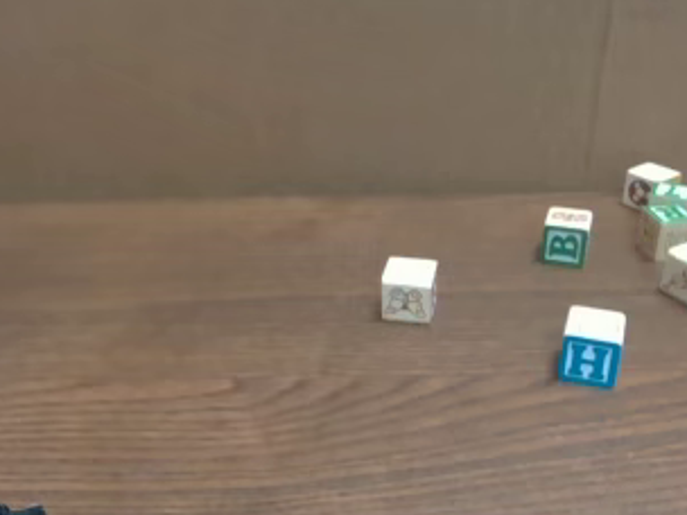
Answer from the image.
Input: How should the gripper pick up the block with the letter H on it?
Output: Close gently on two opposite sides of the block and lift it straight up.
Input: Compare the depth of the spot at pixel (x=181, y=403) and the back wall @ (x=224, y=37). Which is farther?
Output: I think the back wall @ (x=224, y=37).
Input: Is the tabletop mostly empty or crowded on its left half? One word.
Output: Empty
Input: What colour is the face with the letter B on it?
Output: The face with the B is green.
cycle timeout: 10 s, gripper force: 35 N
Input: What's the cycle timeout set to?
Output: 10 s
